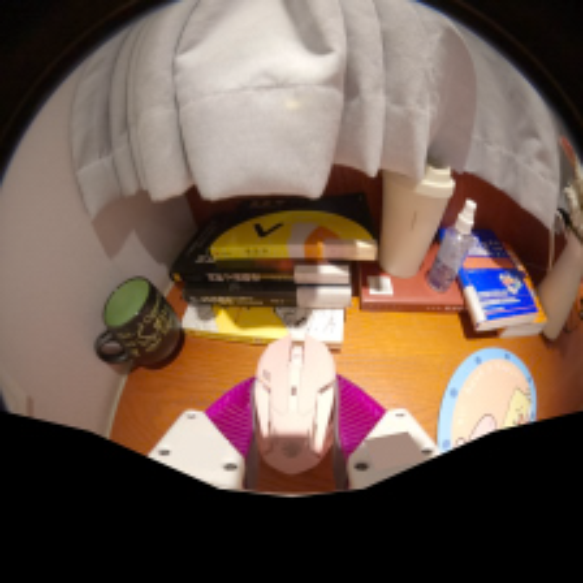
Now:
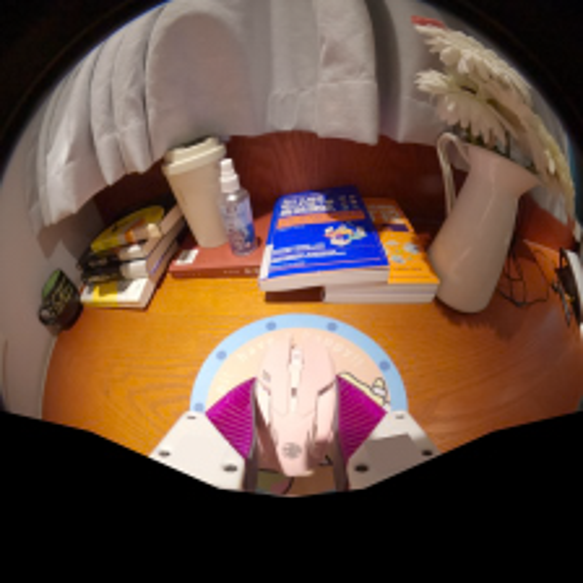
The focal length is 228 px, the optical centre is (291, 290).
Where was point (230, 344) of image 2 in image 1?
[457, 381]
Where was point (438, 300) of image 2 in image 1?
[540, 332]
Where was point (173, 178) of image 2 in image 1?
[416, 197]
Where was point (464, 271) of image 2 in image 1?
[558, 314]
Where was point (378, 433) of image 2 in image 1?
on the gripper
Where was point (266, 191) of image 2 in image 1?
hidden
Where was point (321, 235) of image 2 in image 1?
[499, 281]
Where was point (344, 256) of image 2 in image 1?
[520, 303]
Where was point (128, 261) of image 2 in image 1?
[315, 285]
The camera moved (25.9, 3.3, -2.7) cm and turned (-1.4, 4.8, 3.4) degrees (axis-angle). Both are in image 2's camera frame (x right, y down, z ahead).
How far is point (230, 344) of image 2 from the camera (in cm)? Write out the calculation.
Same point in image 1: (457, 381)
Lens distortion: too large to triangulate
Estimated depth ≈ 24.8 cm
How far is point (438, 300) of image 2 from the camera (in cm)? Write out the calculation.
Same point in image 1: (540, 332)
Lens distortion: too large to triangulate
Estimated depth ≈ 26.6 cm
